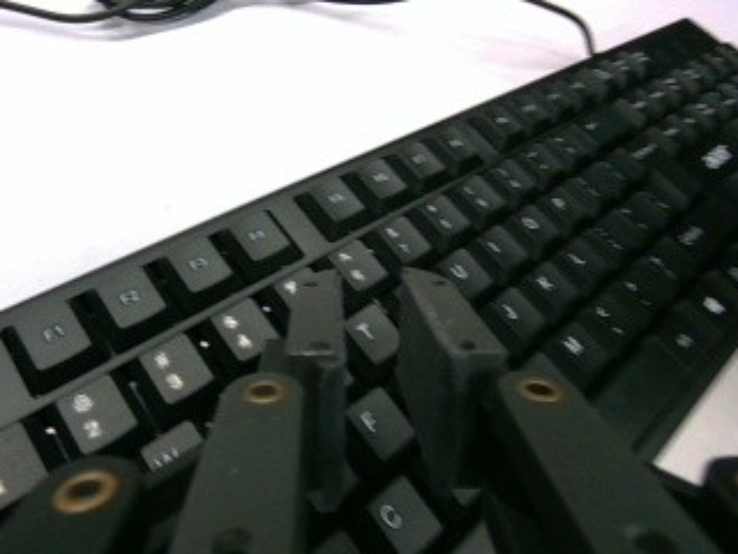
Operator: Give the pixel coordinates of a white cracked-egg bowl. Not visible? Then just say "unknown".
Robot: unknown
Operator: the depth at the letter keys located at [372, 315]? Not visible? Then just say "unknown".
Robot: around 5.4 in
